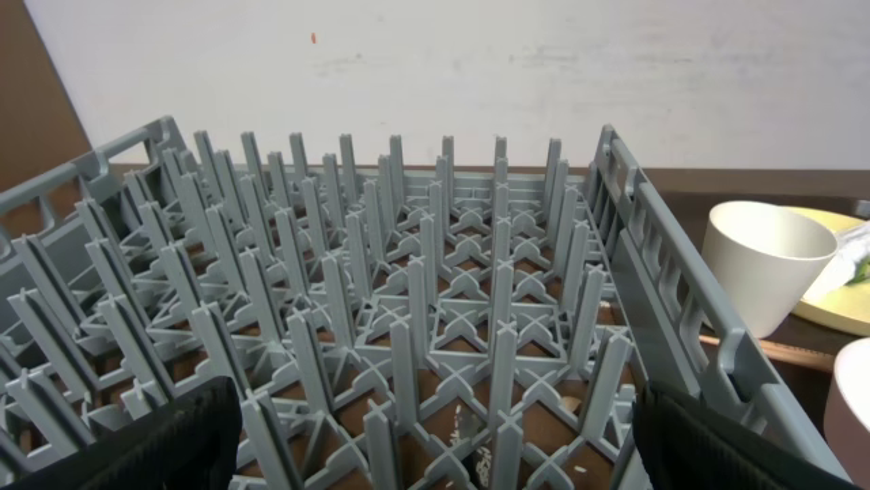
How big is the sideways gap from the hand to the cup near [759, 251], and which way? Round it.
20 cm right
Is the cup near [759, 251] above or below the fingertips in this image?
above
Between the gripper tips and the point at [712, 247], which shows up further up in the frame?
the point at [712, 247]
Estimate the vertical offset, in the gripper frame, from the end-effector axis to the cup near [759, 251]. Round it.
5 cm down
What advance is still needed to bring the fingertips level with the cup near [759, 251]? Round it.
18 cm
